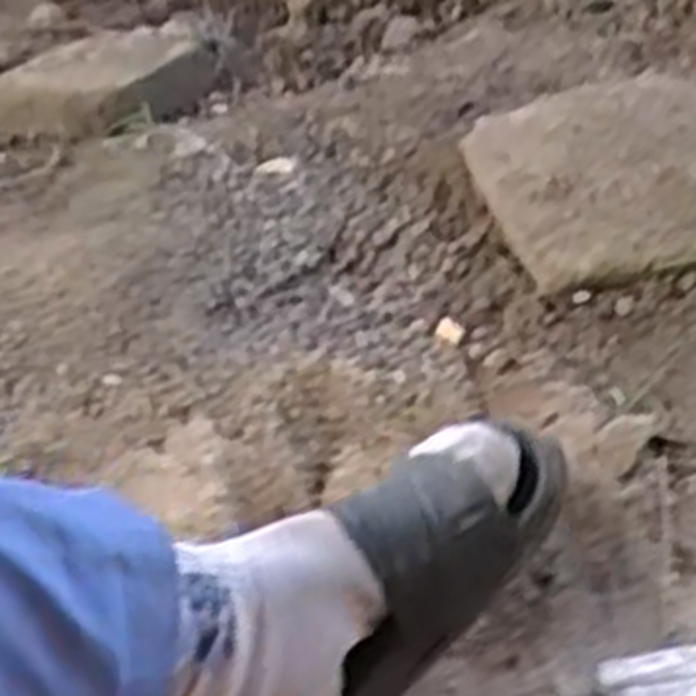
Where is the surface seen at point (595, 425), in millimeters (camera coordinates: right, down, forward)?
(163, 51, 899)

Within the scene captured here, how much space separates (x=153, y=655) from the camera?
2.111 ft

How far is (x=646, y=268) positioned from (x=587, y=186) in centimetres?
8.4

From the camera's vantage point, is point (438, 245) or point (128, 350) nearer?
point (128, 350)

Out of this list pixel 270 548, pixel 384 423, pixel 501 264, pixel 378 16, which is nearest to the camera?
pixel 270 548

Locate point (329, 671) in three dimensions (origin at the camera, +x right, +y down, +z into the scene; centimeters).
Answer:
(-1.0, 16.8, 69.6)

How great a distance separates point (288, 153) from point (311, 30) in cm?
54.4

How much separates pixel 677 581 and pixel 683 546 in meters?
0.025

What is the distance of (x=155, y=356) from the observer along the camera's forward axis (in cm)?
95.2

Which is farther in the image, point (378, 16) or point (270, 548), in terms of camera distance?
point (378, 16)

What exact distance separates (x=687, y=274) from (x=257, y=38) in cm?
90.5

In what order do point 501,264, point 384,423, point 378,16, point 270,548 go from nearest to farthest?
point 270,548 → point 384,423 → point 501,264 → point 378,16

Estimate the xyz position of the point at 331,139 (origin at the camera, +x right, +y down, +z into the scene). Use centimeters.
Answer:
(-1.6, -18.9, 121.8)

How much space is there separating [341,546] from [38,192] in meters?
0.661

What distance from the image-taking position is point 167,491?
0.878 meters

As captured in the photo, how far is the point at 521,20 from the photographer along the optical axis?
1.440 m

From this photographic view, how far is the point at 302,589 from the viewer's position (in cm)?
70.3

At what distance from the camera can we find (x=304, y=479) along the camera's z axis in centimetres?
89.5

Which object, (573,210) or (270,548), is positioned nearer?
(270,548)

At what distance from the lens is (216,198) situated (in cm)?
113.3

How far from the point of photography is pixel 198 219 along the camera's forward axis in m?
1.103

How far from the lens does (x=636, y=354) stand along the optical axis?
0.969 meters

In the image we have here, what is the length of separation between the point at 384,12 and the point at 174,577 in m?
1.198
